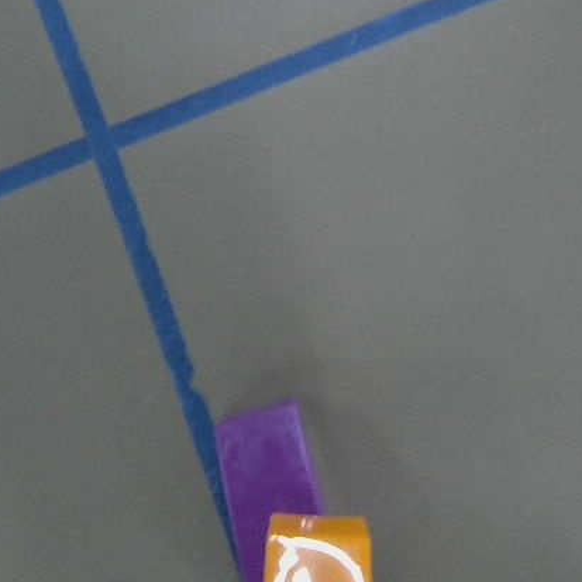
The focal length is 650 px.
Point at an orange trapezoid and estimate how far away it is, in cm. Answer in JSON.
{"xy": [317, 550], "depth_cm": 19.6}
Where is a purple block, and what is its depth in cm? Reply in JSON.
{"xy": [271, 464], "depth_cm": 22.8}
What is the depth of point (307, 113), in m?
0.259
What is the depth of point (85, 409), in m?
0.256
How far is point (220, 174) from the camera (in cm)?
26.0
